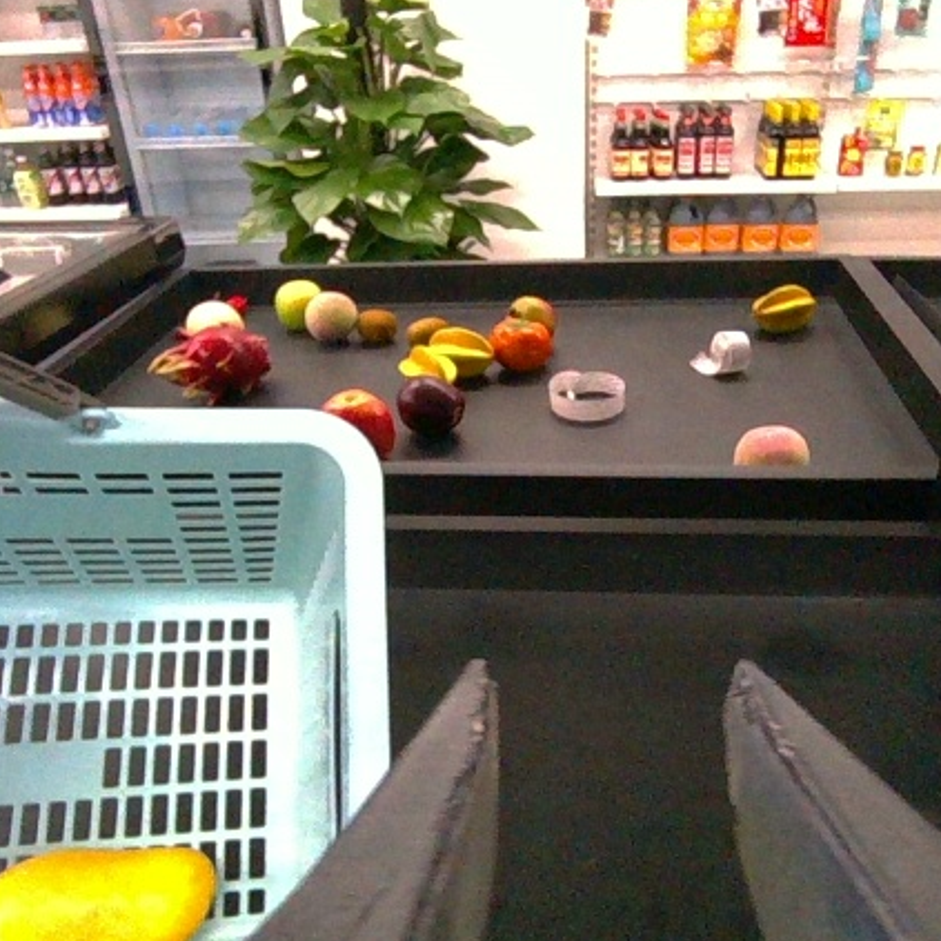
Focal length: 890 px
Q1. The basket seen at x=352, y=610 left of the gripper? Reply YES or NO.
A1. YES.

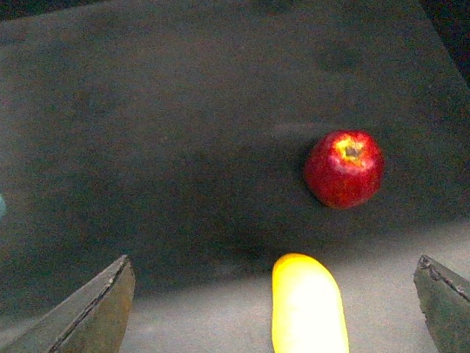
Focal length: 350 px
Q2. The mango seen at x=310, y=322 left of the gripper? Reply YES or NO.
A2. NO.

